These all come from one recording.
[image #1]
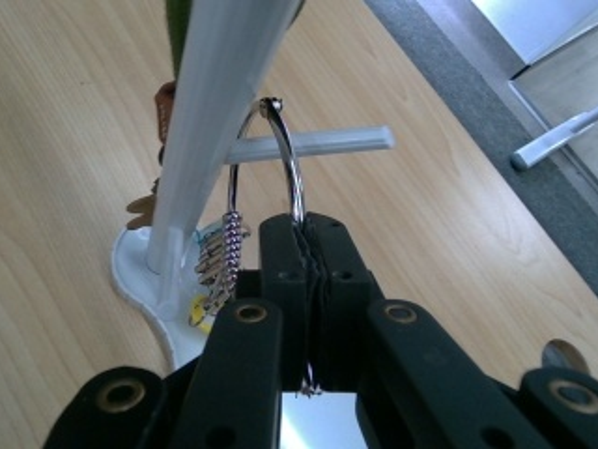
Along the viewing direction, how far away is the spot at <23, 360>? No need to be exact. Approximately 0.20 meters.
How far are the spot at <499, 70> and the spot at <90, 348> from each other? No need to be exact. Approximately 1.81 meters.
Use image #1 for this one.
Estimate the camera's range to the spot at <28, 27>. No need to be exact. Approximately 0.27 meters.
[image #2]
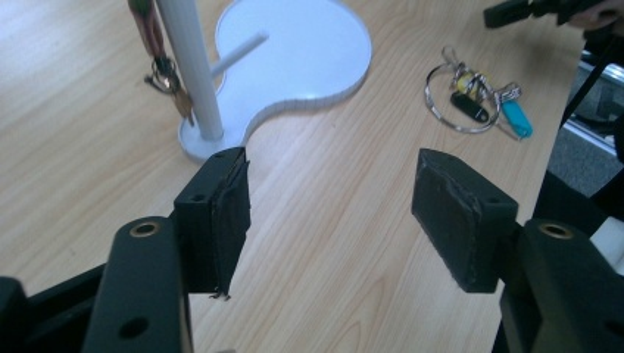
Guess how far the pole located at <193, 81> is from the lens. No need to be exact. Approximately 0.21 meters.
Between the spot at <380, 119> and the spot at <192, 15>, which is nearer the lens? The spot at <192, 15>.
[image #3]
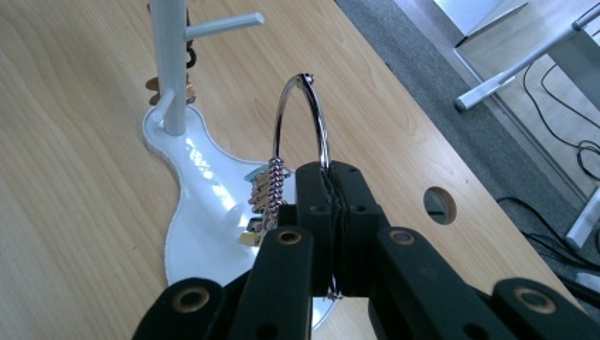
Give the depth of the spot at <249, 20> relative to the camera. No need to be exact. Approximately 0.18 meters.
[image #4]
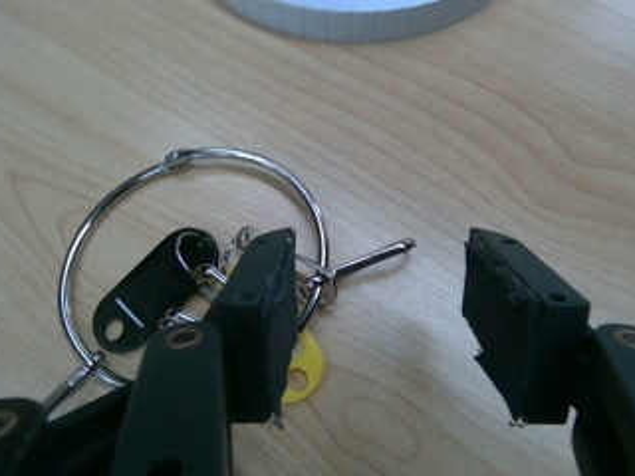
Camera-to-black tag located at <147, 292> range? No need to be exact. Approximately 0.14 meters.
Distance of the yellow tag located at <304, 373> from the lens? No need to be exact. Approximately 0.13 meters.
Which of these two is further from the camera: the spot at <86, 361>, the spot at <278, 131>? The spot at <278, 131>.
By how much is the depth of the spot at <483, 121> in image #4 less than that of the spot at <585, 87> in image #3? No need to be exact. 1.20 meters.
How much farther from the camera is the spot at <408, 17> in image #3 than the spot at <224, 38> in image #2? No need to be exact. 1.27 meters.
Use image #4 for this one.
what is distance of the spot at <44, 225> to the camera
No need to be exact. Approximately 0.16 meters.
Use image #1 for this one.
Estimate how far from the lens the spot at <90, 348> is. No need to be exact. Approximately 0.21 meters.
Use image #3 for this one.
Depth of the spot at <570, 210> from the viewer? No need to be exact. Approximately 1.46 meters.
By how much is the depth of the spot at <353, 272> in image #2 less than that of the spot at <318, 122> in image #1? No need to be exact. 0.07 meters.
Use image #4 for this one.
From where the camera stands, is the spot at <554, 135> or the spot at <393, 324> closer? The spot at <393, 324>.
